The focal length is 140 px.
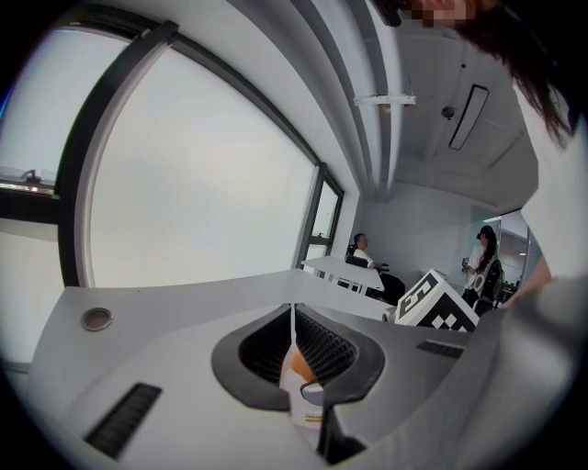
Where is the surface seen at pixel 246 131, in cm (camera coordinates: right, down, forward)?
(-27.6, -62.0, 70.1)

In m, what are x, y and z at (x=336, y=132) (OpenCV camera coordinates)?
(0.350, -0.811, 0.930)

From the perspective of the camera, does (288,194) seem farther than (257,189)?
Yes

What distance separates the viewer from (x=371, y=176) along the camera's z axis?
6.037 ft

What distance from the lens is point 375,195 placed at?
8.039 ft

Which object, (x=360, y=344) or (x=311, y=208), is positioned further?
(x=311, y=208)

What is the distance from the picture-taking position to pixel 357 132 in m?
1.046

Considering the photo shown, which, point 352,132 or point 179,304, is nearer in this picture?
point 179,304

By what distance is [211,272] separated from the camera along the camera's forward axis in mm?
732

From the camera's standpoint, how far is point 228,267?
0.826 meters

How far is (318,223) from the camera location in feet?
5.687

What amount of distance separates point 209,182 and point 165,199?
0.226 meters

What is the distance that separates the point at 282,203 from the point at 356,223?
1.698 m

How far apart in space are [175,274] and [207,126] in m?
0.760

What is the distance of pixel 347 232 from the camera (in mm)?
2029

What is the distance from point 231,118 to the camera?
0.601 metres

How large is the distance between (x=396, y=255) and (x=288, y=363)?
9.683 ft

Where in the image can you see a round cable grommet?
[96, 318]
